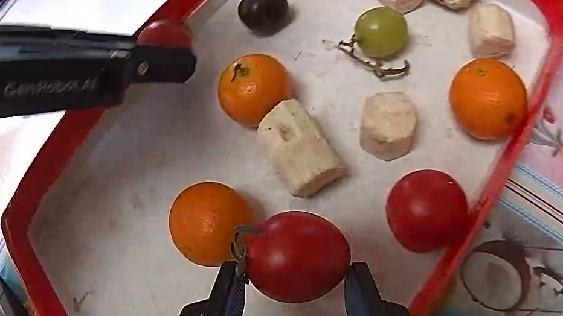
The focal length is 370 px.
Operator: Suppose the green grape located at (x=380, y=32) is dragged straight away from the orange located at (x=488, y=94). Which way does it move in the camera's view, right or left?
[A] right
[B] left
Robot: B
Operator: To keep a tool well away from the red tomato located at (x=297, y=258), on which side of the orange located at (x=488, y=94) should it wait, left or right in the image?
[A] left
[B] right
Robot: B
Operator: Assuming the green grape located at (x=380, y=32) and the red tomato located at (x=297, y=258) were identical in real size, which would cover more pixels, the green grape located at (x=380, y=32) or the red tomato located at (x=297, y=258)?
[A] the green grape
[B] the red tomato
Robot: B
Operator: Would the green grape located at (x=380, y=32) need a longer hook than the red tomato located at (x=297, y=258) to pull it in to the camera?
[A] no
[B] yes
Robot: B
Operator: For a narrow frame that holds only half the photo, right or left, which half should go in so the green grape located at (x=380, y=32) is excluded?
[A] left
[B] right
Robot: A
